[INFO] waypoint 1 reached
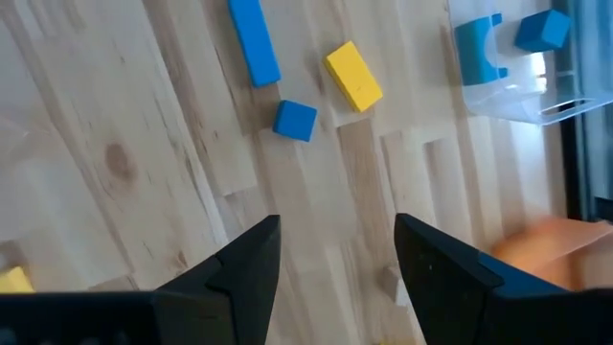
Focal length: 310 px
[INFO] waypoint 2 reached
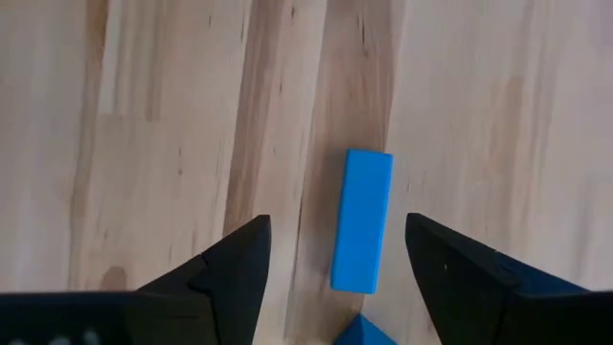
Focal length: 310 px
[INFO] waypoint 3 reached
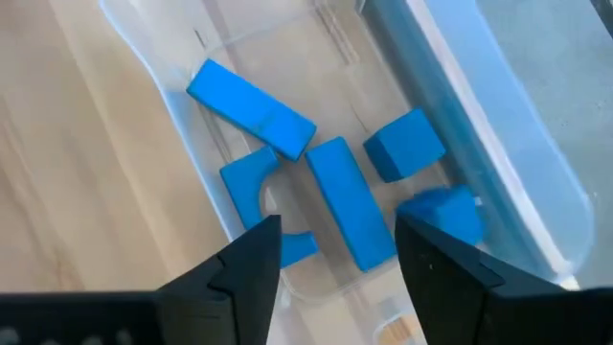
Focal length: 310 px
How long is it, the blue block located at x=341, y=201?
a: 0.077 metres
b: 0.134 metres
a
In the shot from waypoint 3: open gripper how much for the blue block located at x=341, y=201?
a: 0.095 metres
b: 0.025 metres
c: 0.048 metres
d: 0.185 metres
b
